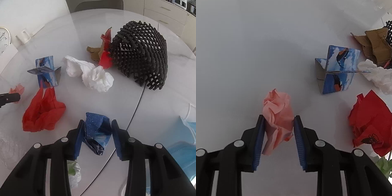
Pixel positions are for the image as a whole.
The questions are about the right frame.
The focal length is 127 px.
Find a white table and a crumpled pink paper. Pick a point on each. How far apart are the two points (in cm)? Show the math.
White table: pixel (198, 58), depth ≈ 15.2 cm
Crumpled pink paper: pixel (278, 115), depth ≈ 11.0 cm
Difference in the image plane ≈ 13.2 cm
Depth difference = 15.2 - 11.0 = 4.2 cm
Straight-line distance = √(difference in the image plane² + depth difference²) = √(13.2² + 4.2²) = 13.9 cm
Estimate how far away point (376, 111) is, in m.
0.106
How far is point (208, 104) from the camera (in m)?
0.137
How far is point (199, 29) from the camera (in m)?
0.167
